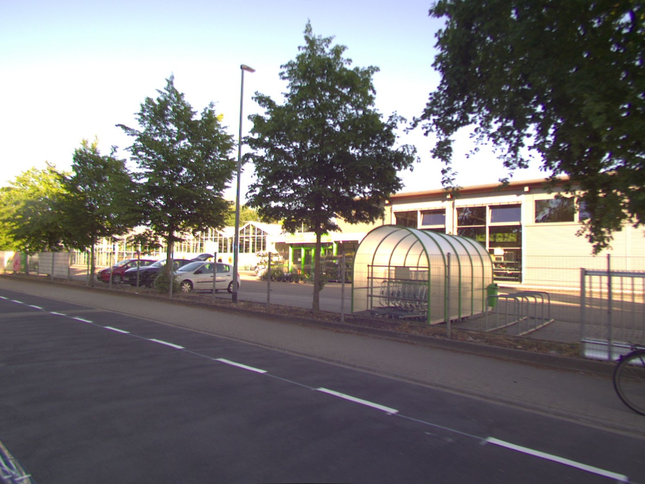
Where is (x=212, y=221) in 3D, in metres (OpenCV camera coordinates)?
(-4.13, -0.75, 14.97)

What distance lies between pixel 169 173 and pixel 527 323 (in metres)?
13.6

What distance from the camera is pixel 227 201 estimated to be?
15.3 m

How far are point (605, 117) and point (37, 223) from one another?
1037 inches

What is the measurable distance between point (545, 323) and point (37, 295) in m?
18.7

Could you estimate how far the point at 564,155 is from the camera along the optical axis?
8641mm

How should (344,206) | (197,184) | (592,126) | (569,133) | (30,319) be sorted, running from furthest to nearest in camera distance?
(197,184) → (344,206) → (30,319) → (569,133) → (592,126)

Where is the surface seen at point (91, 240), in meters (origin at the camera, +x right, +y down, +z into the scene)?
(-11.80, -0.05, 20.19)

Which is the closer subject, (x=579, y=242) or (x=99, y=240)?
(x=99, y=240)

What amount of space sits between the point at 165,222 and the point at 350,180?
7487mm

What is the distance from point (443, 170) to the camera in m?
7.41

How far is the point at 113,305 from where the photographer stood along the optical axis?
13.0 metres

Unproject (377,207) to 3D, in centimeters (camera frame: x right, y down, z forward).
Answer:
(148, -90, 1092)

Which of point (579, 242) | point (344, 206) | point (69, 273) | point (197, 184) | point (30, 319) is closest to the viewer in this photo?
point (30, 319)

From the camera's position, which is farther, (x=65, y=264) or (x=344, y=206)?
(x=65, y=264)

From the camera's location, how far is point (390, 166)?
1029 cm

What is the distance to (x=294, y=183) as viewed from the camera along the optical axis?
417 inches

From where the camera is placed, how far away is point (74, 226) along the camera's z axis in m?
19.2

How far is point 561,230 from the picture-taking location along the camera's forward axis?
81.5 ft

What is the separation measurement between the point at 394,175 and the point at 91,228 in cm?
1652

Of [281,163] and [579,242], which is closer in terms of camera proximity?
[281,163]

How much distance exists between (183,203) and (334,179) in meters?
7.40

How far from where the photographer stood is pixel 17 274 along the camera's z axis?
28.9m
